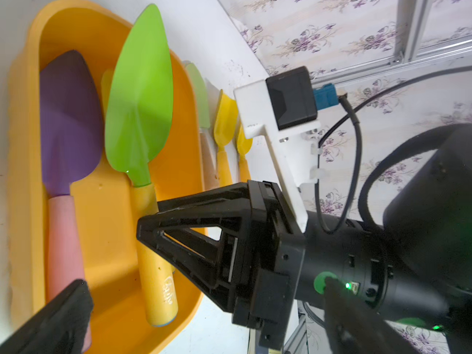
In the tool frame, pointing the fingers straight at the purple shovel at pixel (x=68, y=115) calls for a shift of 12 centimetres left and 2 centimetres up.
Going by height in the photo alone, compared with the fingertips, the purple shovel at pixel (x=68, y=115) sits higher.
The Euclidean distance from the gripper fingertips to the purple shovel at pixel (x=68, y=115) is 18 centimetres.
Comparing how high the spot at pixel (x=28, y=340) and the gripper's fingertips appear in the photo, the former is lower.
